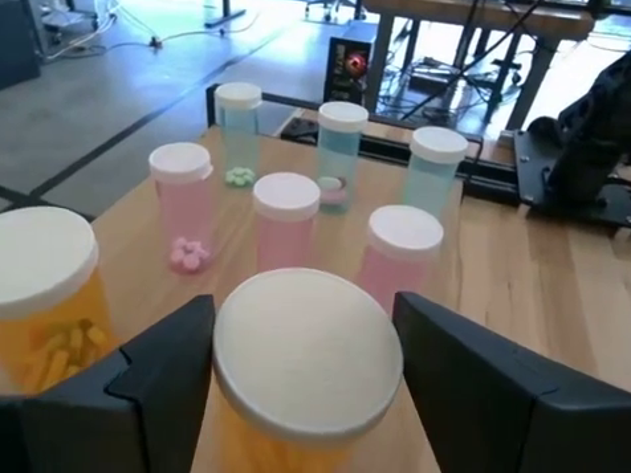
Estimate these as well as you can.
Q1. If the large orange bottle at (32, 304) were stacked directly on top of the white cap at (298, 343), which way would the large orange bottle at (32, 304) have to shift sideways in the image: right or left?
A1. Right

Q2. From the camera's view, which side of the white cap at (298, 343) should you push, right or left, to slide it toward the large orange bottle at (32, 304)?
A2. Right

